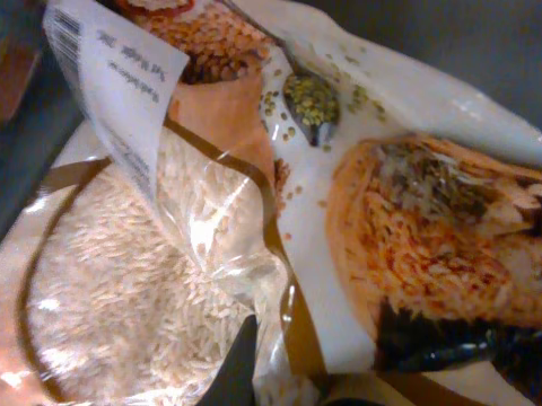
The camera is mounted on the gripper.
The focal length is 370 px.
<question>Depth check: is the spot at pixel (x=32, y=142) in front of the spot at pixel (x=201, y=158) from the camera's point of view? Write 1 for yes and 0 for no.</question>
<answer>0</answer>
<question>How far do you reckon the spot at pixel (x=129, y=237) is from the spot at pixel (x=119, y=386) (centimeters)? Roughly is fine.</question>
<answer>4 cm</answer>
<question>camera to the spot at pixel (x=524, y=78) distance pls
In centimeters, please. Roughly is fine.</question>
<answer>11 cm</answer>
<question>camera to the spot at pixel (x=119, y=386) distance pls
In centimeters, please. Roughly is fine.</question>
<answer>11 cm</answer>
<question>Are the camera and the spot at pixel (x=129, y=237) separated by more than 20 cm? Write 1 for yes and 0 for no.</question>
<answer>0</answer>
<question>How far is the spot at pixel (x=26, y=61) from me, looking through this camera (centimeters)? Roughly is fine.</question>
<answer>11 cm</answer>
